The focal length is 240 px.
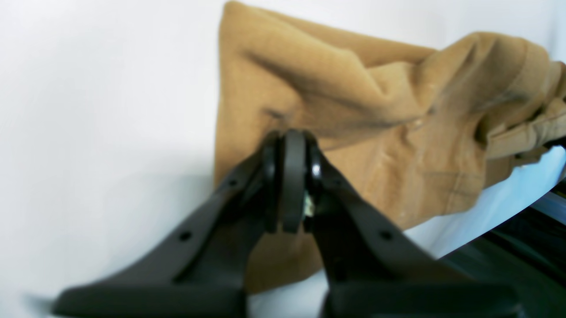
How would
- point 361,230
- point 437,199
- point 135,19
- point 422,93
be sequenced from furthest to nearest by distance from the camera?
1. point 437,199
2. point 422,93
3. point 135,19
4. point 361,230

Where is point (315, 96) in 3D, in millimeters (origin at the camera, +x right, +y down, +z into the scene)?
(14, -34, 123)

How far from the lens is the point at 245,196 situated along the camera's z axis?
84 millimetres

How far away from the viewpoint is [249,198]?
0.085 meters

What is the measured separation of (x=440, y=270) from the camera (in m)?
0.054

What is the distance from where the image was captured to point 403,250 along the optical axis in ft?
0.196

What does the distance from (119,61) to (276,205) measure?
0.284 feet

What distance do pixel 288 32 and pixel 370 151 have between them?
91mm

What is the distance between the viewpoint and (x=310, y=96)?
12.4cm

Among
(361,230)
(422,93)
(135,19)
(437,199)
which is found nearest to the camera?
(361,230)

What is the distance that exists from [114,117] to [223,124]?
4.6 cm

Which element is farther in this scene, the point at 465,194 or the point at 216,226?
the point at 465,194

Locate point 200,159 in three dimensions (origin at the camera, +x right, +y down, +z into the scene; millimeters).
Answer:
(-45, -1, 125)

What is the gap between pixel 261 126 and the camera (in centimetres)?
12.1

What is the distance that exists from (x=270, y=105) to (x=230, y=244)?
70mm

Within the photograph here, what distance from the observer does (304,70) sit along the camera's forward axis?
11.2 cm

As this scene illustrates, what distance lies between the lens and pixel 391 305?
41mm

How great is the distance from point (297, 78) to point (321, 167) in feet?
0.155

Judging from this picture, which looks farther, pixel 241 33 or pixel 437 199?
pixel 437 199

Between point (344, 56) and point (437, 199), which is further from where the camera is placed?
point (437, 199)

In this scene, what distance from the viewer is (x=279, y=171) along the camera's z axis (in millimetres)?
95

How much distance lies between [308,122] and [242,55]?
0.158ft

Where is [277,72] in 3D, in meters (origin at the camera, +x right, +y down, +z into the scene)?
(-0.005, -0.042, 0.114)
